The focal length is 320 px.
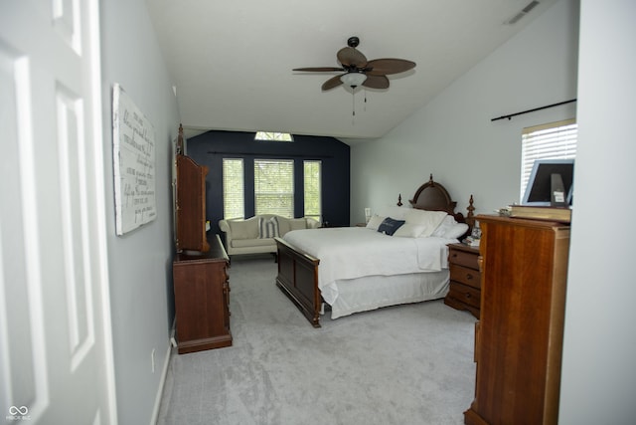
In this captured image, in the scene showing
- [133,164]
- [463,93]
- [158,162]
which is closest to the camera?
[133,164]

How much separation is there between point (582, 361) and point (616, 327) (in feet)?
0.66

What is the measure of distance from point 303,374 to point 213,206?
5.03 metres

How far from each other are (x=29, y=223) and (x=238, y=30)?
124 inches

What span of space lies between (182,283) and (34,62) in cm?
234

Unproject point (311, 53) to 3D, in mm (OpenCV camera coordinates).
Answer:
(-73, -1790, 3600)

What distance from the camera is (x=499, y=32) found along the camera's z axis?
3.51 meters

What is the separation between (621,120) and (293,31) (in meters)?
2.92

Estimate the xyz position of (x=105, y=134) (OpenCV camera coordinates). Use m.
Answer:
(-0.79, -0.29, 1.19)

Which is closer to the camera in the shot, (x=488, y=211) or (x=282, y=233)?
(x=488, y=211)

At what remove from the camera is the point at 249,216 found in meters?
6.95

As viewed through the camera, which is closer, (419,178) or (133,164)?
(133,164)

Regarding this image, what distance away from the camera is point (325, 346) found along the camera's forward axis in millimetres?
2779

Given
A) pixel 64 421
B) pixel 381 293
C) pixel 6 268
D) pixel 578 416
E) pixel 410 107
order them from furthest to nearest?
1. pixel 410 107
2. pixel 381 293
3. pixel 578 416
4. pixel 64 421
5. pixel 6 268

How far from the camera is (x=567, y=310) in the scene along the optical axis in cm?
126

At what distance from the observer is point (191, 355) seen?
2.64 metres

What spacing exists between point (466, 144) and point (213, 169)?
189 inches

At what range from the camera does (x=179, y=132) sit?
3.54 meters

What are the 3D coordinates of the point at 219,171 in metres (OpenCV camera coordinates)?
(-2.08, -0.86, 6.72)

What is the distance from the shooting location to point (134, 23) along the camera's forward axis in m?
1.81

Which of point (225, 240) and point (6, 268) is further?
point (225, 240)

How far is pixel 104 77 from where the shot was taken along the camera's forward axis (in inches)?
47.7

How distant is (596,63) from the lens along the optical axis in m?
1.13
